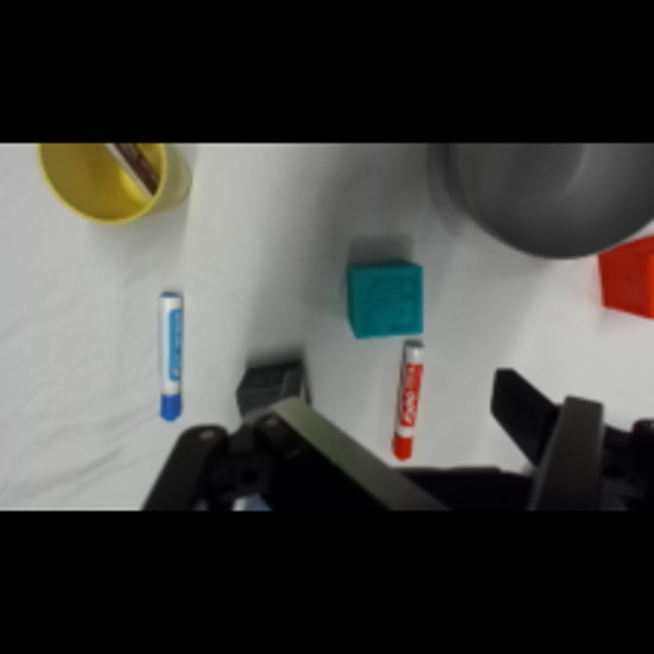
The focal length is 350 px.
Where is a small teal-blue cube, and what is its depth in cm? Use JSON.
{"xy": [383, 299], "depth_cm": 28.4}
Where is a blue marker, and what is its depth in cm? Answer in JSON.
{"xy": [170, 319], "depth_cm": 31.8}
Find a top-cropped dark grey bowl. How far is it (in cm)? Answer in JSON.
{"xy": [550, 199], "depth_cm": 31.1}
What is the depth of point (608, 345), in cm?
35.4
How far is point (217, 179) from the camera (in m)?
0.302
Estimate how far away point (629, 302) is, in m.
0.310
